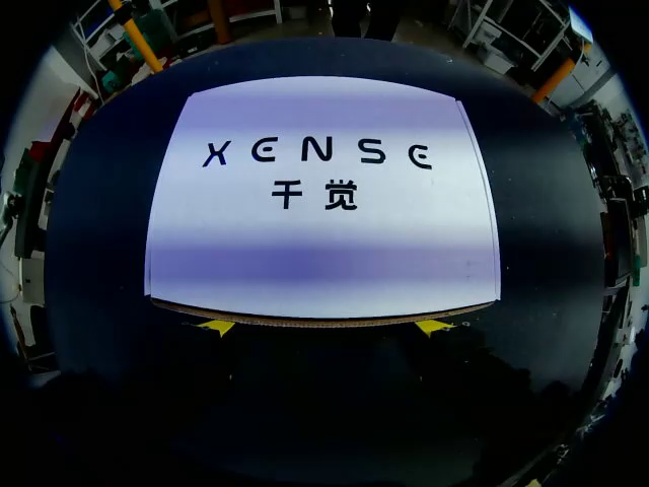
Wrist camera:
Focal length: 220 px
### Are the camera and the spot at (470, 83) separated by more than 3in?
yes

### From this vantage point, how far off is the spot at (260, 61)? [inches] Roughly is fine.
6

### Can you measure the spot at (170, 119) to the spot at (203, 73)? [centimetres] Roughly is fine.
7

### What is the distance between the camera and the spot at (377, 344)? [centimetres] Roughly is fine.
12

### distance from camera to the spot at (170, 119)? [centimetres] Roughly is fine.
15

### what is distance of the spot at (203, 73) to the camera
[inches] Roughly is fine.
6

